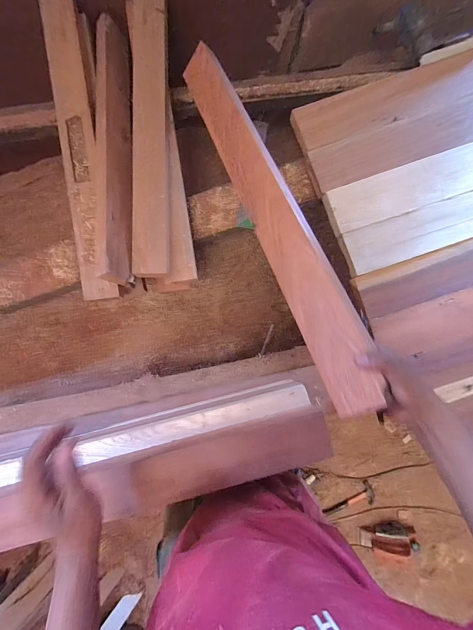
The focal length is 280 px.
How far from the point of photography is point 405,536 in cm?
128.4

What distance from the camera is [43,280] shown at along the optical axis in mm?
721

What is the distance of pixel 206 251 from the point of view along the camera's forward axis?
3.036 feet

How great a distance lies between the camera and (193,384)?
738 mm

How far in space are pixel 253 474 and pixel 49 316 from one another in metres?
0.917

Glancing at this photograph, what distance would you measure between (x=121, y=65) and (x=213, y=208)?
43.1cm

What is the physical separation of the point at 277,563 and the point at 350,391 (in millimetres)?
199

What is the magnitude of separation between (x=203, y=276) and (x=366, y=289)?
1.666 feet

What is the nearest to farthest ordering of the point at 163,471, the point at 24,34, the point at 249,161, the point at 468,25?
the point at 163,471 < the point at 249,161 < the point at 24,34 < the point at 468,25

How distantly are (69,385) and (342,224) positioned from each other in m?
0.985

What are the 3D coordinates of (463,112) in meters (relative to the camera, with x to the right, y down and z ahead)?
(0.552, -0.494, 0.672)

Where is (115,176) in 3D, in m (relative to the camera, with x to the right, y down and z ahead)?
(-0.272, -0.313, 0.623)

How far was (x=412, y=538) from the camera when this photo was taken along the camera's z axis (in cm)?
130.3

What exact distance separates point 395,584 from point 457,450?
5.155 feet

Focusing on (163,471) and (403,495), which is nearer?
(163,471)

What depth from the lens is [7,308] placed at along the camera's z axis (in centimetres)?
74.1

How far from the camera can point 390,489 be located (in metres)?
1.381

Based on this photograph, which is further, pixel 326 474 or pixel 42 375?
pixel 326 474

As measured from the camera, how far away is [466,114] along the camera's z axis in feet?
2.202

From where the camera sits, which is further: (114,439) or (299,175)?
(299,175)

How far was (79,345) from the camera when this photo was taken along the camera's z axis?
3.252 feet

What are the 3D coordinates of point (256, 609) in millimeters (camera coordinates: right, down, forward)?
(16, 238, 223)

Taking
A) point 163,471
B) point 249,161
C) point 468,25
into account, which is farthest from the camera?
point 468,25
